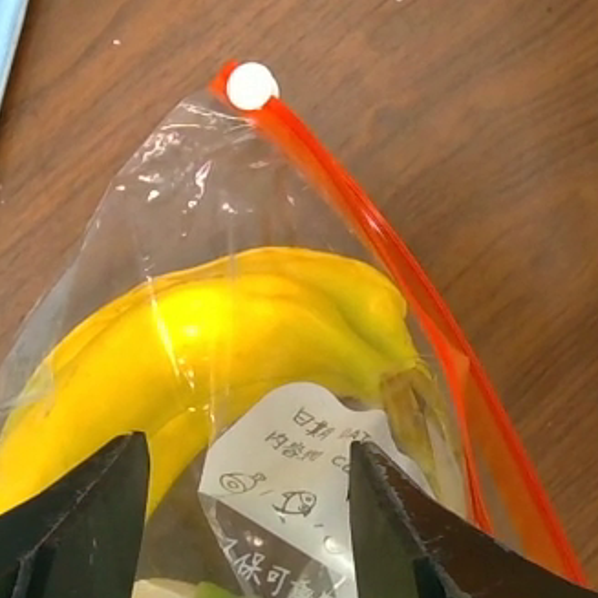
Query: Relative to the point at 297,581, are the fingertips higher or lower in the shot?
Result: Higher.
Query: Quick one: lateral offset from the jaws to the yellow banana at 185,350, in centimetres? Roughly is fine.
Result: left 2
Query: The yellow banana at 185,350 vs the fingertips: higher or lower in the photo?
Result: Higher.
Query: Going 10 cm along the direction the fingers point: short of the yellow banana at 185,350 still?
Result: No.
